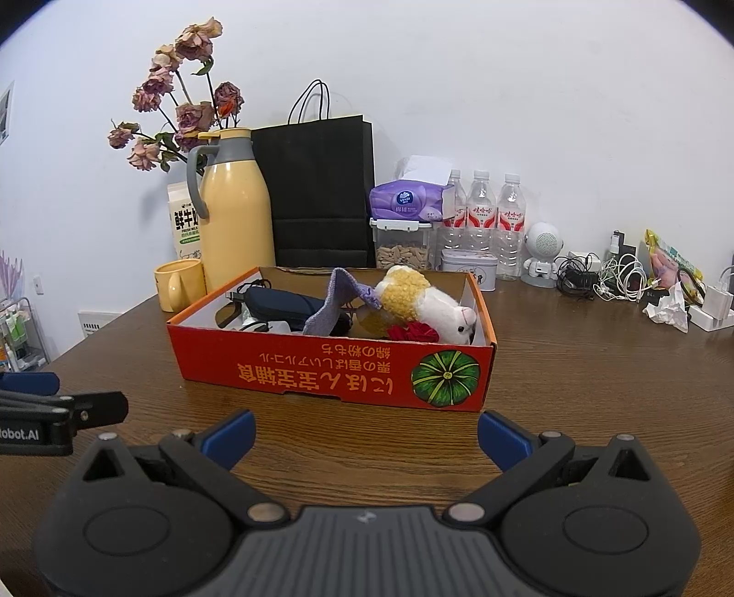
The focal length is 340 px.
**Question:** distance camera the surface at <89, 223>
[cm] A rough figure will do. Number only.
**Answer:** 86

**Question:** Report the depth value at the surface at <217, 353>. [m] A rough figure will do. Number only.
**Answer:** 0.32

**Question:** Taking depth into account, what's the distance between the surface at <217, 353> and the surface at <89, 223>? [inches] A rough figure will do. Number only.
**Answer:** 42

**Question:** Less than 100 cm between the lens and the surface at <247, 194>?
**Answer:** yes

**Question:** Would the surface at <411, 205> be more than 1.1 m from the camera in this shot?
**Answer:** no

